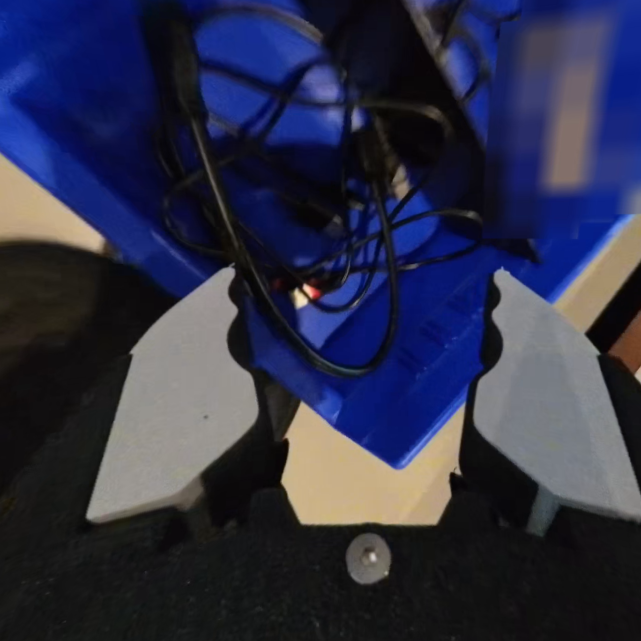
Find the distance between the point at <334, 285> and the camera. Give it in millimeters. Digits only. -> 237
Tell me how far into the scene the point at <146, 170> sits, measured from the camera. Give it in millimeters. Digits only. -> 194
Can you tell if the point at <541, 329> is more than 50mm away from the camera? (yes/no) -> yes
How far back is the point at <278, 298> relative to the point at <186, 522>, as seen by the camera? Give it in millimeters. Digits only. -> 171
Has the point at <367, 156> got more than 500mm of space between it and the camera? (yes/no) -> no
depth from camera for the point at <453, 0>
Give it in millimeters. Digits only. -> 205
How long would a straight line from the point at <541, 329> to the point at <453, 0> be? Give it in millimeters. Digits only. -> 229
